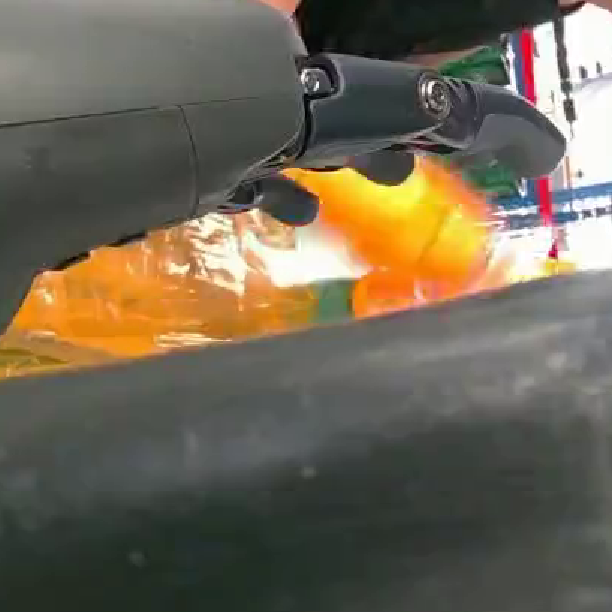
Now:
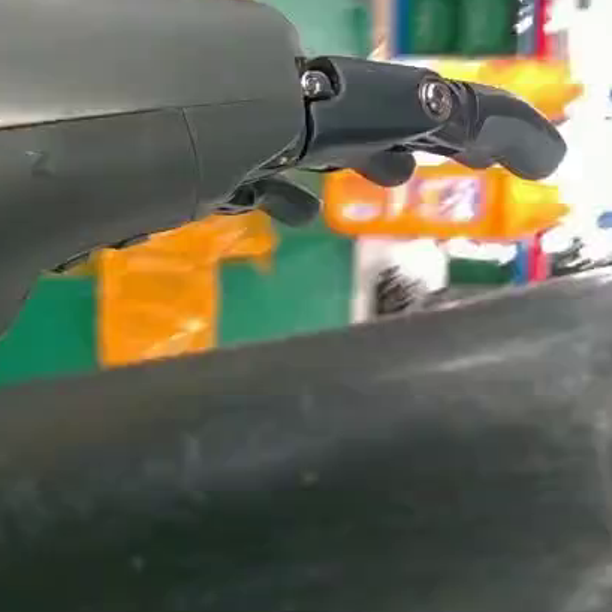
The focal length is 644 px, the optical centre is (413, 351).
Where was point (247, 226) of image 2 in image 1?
hidden
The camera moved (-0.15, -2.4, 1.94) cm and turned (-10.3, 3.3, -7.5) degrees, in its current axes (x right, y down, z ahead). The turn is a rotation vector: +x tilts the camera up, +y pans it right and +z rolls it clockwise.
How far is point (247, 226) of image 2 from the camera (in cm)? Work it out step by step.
In image 1: hidden, so can't triangulate
Estimated depth ≈ 50.6 cm
